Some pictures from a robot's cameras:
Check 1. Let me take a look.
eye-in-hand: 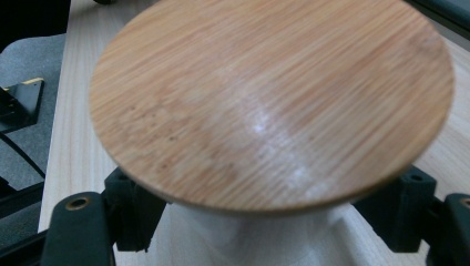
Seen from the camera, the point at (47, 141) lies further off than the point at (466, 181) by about 91.1 centimetres.
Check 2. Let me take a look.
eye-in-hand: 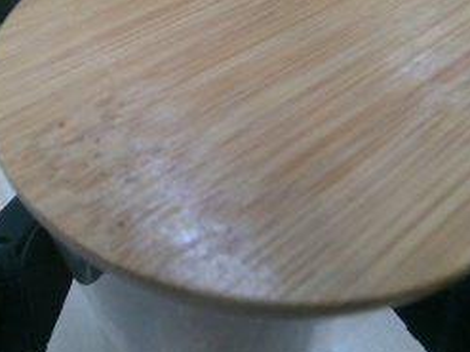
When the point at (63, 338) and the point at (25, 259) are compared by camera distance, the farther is the point at (63, 338).
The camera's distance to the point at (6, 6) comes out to 17.5 centimetres.
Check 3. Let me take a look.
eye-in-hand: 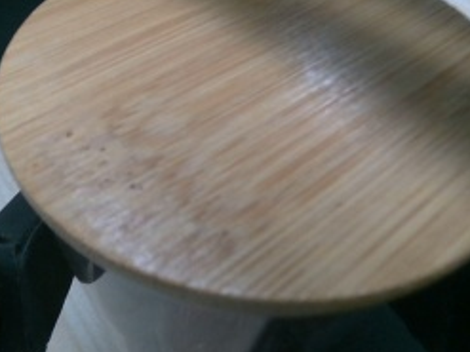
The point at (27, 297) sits 6.5 centimetres from the camera.
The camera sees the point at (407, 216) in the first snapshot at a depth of 6.2 centimetres.
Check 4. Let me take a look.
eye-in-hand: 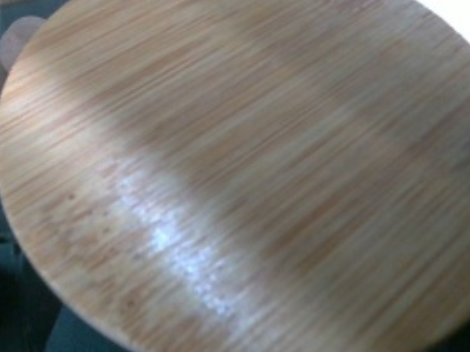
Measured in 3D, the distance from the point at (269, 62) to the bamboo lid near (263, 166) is 1.7 centimetres.
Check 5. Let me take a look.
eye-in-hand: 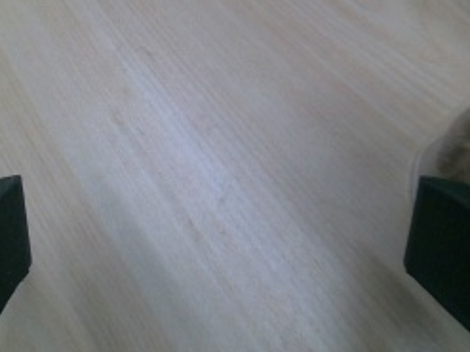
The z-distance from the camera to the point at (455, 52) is 15.5 centimetres.
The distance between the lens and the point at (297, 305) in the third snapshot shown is 4.6 centimetres.
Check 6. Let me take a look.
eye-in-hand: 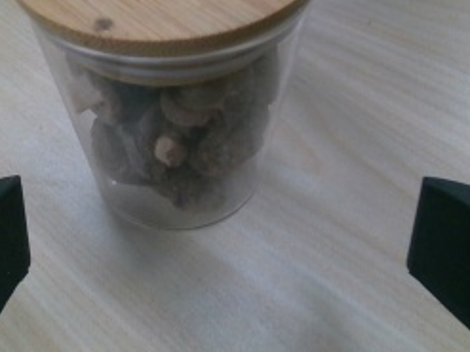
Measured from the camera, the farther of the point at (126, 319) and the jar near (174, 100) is the point at (126, 319).
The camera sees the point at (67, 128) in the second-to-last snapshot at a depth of 12.7 centimetres.
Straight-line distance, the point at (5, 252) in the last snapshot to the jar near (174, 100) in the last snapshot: 4.5 centimetres.
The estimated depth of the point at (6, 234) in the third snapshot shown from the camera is 6.5 centimetres.
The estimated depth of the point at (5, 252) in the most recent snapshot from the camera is 7.6 centimetres.
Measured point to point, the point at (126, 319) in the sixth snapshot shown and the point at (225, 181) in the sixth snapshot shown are 5.2 centimetres apart.
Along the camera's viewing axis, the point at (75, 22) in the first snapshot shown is 24.2 centimetres out.
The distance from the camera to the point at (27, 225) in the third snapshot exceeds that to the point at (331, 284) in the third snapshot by 2.1 centimetres.
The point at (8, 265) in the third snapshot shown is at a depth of 6.2 centimetres.
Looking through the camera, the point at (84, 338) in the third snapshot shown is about 14.0 centimetres away.
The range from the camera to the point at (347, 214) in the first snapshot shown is 10.7 centimetres.
